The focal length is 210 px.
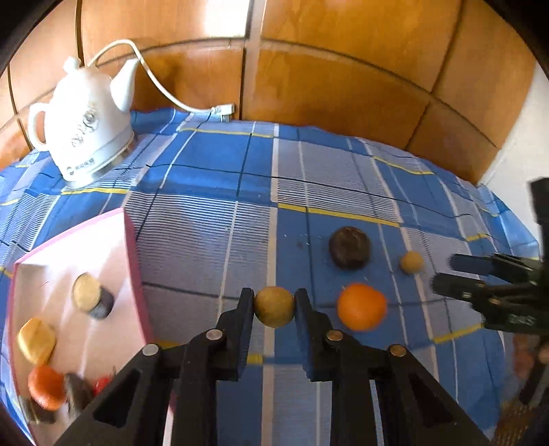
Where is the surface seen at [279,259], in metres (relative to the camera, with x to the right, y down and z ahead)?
(0.006, 0.018, 0.191)

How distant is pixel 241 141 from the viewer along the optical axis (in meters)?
0.295

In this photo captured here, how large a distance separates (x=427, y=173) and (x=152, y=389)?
1.629 ft

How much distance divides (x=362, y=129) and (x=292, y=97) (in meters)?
0.163

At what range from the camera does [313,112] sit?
1.156ft

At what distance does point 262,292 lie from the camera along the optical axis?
0.362 feet

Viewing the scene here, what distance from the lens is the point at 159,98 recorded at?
30.6 cm

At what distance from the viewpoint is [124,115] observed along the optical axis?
0.212 m

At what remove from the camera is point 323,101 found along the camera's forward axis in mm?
332

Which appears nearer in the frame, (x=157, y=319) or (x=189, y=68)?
(x=157, y=319)

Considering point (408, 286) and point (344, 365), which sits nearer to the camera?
point (344, 365)

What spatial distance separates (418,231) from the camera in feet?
0.795

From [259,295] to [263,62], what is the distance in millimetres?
375

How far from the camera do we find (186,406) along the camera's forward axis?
1.58 inches

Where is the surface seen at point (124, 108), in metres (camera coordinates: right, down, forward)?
(-0.213, -0.187, 0.200)

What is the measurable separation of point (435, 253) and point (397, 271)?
0.092 meters

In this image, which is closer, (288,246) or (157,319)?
(157,319)
